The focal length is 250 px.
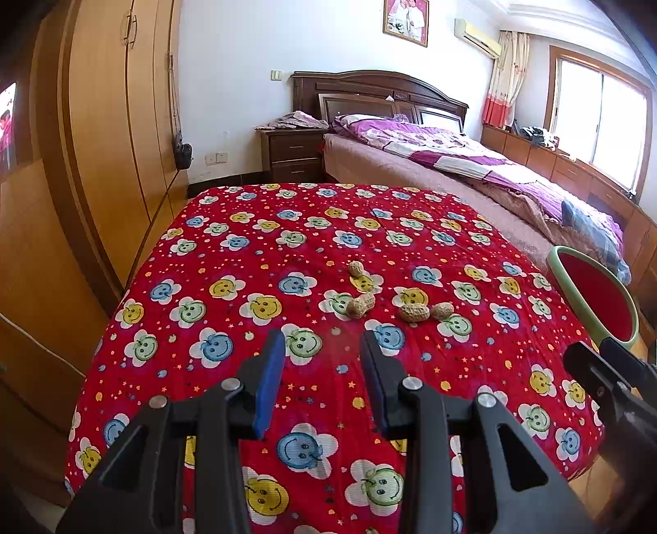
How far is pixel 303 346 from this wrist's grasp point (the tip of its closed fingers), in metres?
0.071

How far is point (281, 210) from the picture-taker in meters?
0.391

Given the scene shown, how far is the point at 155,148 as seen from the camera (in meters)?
0.864

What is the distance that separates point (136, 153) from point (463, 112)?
10.527ft

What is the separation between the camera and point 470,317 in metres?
0.219

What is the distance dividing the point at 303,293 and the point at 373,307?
0.225 feet

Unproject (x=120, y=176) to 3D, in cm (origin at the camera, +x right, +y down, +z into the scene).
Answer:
(-59.4, -27.5, 51.1)

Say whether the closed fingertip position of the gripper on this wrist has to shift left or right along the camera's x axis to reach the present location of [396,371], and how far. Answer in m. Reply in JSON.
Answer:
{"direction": "right", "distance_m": 0.026}

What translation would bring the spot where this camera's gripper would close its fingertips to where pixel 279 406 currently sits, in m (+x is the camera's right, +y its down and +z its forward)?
(-0.032, 0.059, 0.025)

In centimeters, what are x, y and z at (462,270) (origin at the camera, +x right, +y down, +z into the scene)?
(16.7, -0.1, 27.7)

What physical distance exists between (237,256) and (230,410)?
0.793 ft

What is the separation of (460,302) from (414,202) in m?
0.268

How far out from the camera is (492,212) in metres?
0.743

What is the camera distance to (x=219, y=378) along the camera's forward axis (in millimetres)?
168

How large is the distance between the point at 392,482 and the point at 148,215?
1026 millimetres

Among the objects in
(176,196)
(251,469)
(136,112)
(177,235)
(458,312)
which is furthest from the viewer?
(176,196)

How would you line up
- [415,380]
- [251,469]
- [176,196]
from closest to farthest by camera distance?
1. [415,380]
2. [251,469]
3. [176,196]

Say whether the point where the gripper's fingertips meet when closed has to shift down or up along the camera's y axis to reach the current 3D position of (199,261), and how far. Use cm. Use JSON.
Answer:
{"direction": "up", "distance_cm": 4.7}

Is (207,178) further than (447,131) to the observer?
No

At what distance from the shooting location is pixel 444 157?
3.506 feet

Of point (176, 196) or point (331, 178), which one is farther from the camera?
point (331, 178)

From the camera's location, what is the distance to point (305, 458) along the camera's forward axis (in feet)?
0.413

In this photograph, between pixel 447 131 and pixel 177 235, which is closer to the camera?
pixel 177 235

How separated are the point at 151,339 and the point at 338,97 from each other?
2165 mm

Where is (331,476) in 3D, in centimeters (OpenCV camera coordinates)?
(0.4, 12.5, 11.6)

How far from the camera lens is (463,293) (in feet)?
0.820

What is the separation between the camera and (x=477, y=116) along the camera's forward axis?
7.898 feet
